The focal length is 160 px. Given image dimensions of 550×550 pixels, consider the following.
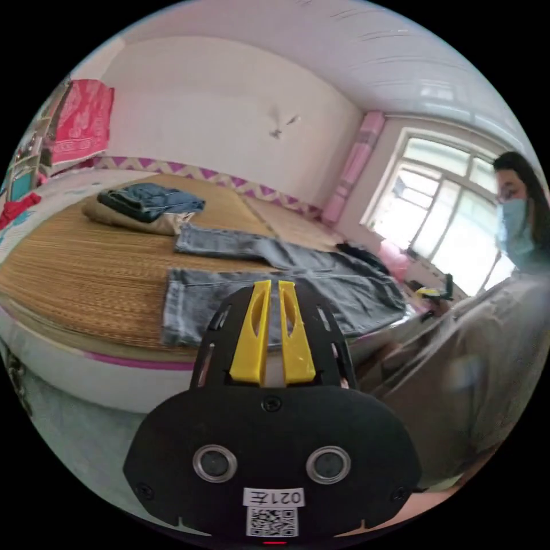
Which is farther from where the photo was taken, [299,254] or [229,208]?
[229,208]

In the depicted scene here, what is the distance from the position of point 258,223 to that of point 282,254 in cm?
46.5

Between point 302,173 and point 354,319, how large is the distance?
3.34 m

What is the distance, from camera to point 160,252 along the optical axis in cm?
45.8

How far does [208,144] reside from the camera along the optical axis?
2021 millimetres

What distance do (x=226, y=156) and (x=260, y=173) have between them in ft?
2.42

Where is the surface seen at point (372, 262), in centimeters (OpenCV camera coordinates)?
(94.2, -16.4, 142.3)

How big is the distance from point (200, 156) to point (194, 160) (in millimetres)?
121

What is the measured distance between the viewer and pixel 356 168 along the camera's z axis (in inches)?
106.87

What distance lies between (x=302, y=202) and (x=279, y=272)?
10.608ft

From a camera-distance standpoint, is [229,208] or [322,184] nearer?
[229,208]

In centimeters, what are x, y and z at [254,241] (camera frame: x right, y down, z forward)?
(-11.4, -19.2, 79.8)

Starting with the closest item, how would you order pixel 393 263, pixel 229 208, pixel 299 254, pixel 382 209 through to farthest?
pixel 299 254
pixel 229 208
pixel 393 263
pixel 382 209

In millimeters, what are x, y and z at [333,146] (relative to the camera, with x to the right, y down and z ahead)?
(1243, -2879, 2670)

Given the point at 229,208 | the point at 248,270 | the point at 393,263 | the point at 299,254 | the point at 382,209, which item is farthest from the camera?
the point at 382,209

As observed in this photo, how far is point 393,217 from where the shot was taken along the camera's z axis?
8.175 ft

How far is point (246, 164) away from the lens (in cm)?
249.6

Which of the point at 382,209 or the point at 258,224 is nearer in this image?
the point at 258,224

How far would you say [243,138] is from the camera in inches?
85.32

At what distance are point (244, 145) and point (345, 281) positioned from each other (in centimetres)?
294.1

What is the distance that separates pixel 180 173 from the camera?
2150 mm

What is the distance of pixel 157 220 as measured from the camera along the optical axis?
0.50 meters

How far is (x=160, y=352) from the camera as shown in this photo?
0.791 ft
